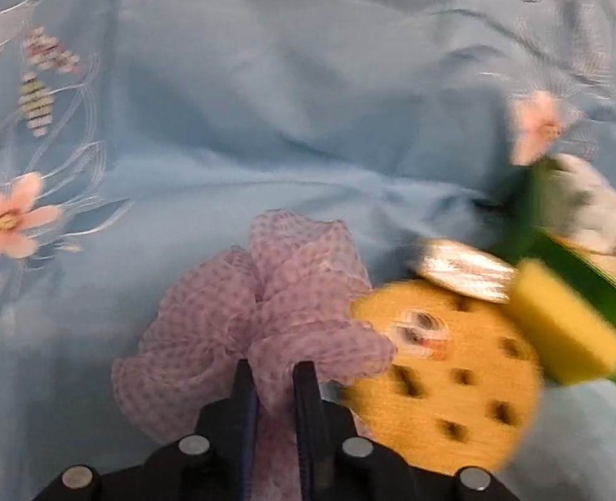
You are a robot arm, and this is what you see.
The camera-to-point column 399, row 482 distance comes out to 6.1 cm.
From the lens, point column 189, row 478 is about 6.4 cm away.
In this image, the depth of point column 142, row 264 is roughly 21.5 cm.
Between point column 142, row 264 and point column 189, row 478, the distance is 17.3 cm.
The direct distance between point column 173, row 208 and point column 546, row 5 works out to 41.2 cm.
